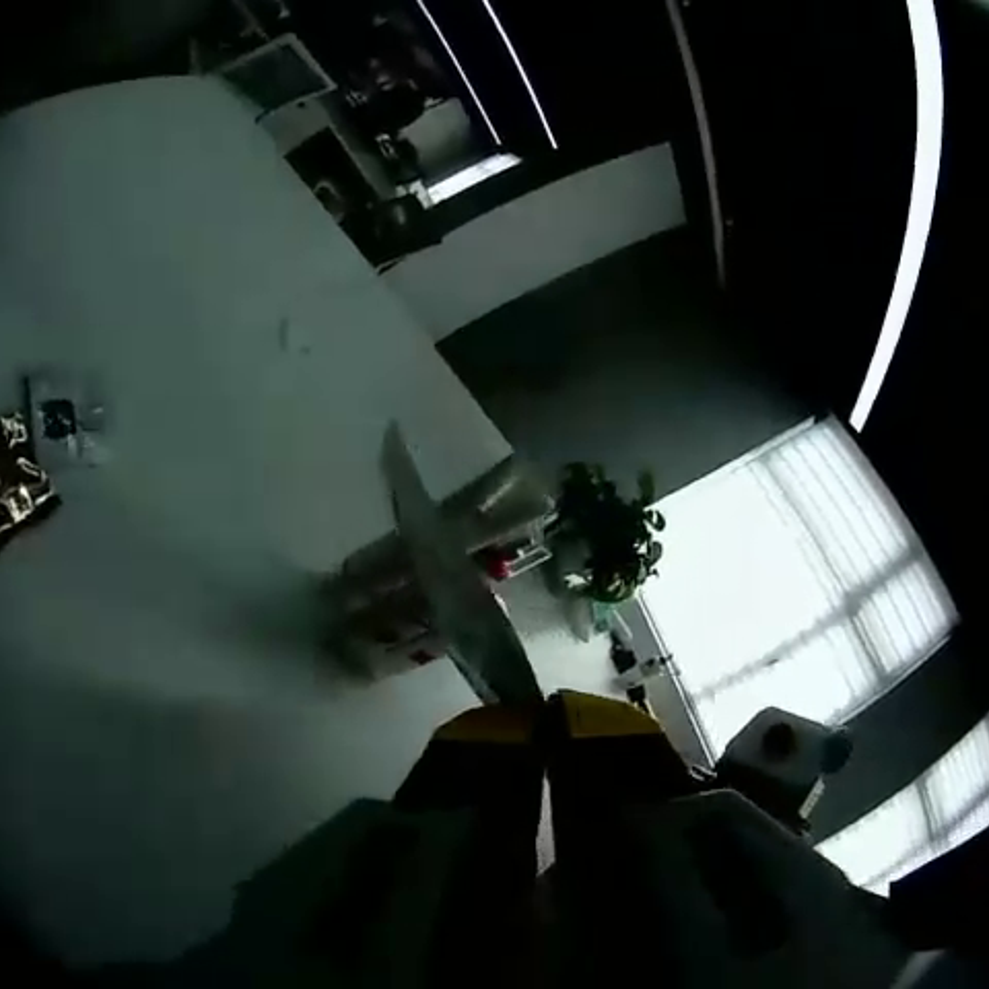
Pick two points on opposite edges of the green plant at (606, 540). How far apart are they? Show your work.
Actual span ≈ 30.9 cm
Edges: (598, 599), (615, 487)
Span in the image = √((615 − 598)² + (599 − 487)²) = 113 px
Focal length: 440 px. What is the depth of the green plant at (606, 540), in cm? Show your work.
Depth = focal length × actual span / span in the image = 440 × 30.9 / 113 = 120.3 cm
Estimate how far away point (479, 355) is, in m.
3.388
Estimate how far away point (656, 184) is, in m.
2.445
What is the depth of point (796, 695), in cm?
193.6
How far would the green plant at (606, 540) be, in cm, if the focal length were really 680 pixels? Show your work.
Depth = focal length × actual span / span in the image = 680 × 30.9 / 113 = 185.9 cm
